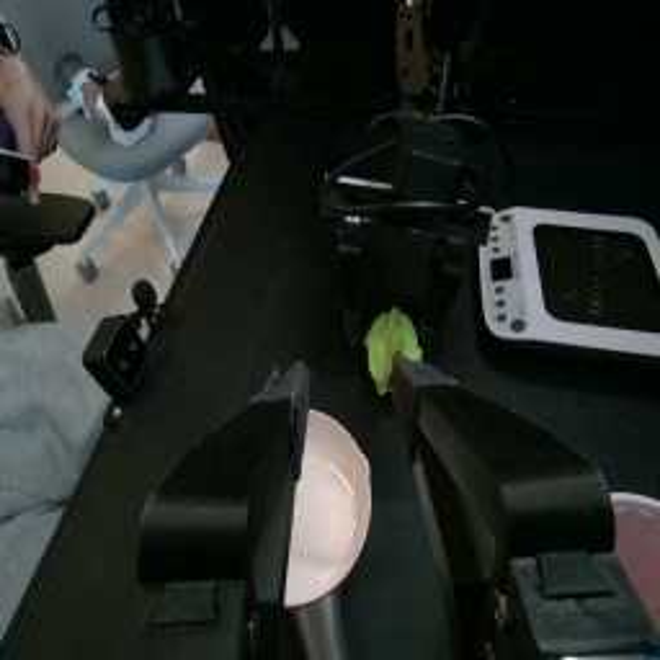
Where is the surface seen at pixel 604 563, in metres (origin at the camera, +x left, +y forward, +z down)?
(-0.048, 0.070, 0.031)

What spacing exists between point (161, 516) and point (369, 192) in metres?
0.288

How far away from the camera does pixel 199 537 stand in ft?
0.236

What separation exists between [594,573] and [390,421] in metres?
0.319

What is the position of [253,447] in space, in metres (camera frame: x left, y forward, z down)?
(0.018, 0.092, 0.020)

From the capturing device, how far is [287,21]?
30.17 inches

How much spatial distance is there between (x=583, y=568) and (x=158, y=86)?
2.194 feet

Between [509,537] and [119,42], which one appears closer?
[509,537]

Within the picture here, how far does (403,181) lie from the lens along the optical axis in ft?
0.997

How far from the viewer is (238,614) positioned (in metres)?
0.070

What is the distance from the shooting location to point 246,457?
0.088 metres

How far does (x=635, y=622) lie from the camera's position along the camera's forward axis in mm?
65

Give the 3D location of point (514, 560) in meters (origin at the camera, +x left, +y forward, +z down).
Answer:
(-0.033, 0.072, 0.031)

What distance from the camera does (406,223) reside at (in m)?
0.320

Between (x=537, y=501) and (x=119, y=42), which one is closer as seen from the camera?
(x=537, y=501)

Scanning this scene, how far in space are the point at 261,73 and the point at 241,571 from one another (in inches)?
29.65

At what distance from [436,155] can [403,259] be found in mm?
144

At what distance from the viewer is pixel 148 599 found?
2.80 inches

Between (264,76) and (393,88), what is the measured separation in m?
0.229

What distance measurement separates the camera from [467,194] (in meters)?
0.309
